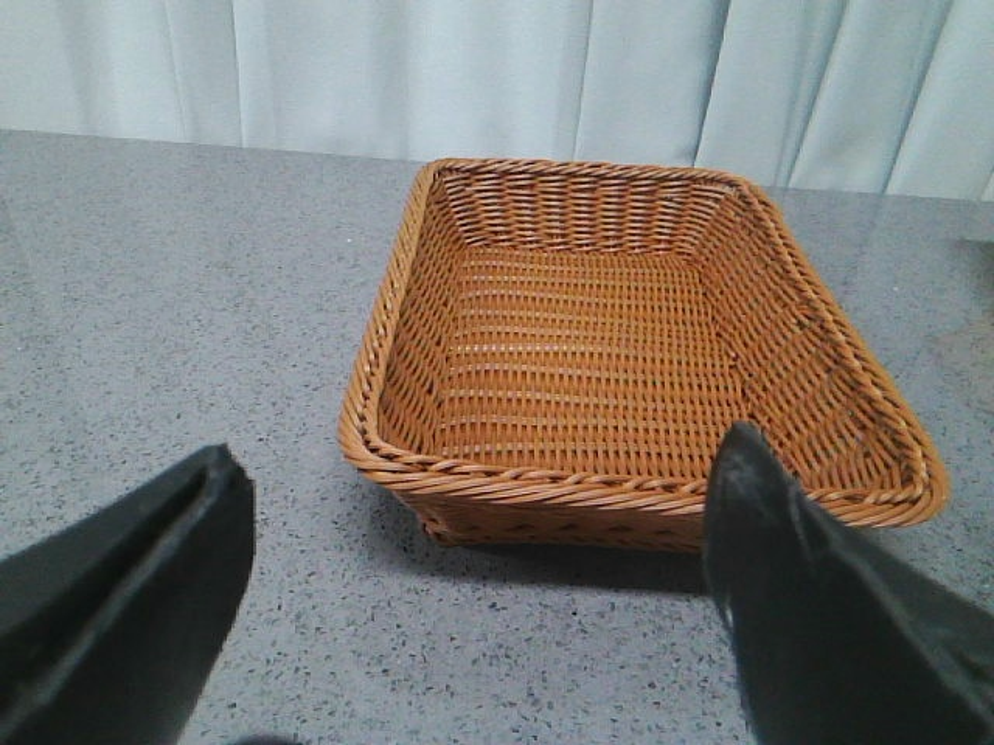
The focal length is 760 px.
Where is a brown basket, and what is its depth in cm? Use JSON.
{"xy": [578, 322], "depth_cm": 48.3}
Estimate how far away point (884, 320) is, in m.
0.533
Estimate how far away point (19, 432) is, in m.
0.380
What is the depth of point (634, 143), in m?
0.714
